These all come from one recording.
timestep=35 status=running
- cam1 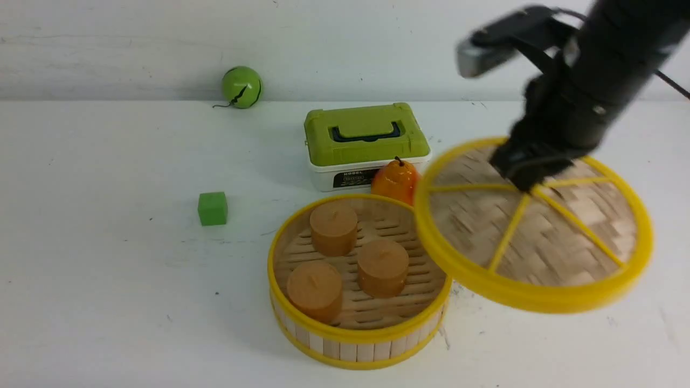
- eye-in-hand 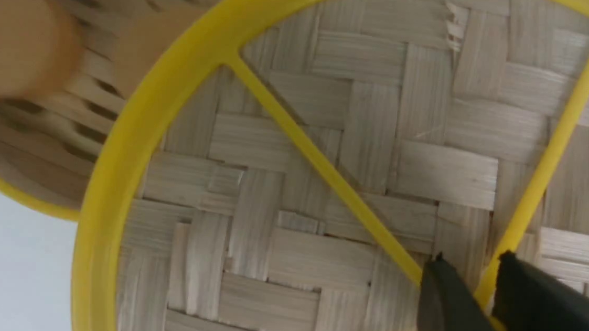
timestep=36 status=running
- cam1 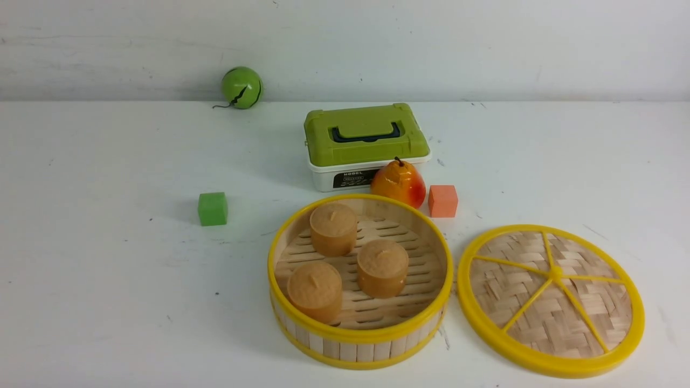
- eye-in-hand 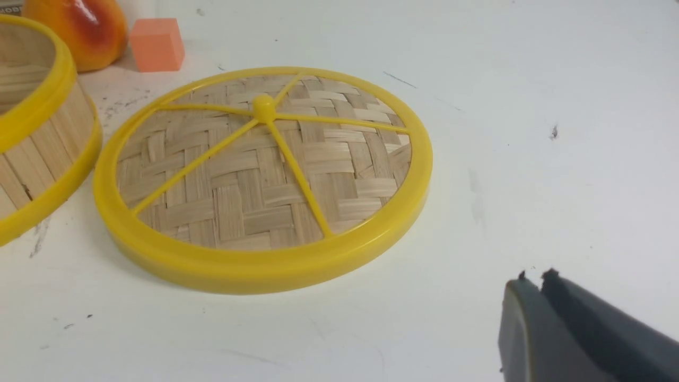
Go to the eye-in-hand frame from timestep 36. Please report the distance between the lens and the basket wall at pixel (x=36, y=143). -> 29.0 centimeters
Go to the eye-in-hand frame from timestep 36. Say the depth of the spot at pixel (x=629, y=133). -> 35.2 centimeters
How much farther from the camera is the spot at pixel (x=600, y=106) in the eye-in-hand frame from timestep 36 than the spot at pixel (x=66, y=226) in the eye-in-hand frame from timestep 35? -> 6.9 centimeters
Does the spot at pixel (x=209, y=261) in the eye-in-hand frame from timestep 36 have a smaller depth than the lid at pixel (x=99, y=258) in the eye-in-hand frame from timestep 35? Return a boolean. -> False
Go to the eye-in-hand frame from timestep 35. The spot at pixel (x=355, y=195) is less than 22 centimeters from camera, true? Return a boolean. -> True
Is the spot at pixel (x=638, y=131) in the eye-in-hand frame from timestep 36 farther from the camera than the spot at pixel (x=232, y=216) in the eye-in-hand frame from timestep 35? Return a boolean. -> True
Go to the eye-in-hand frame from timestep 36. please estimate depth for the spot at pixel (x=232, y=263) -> 25.8 centimeters
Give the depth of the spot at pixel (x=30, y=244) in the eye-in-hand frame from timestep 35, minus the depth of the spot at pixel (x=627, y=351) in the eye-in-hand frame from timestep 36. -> 22.0 centimeters
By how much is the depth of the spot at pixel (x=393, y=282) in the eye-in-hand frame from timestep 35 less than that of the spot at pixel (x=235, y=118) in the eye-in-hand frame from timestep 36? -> 19.3 centimeters
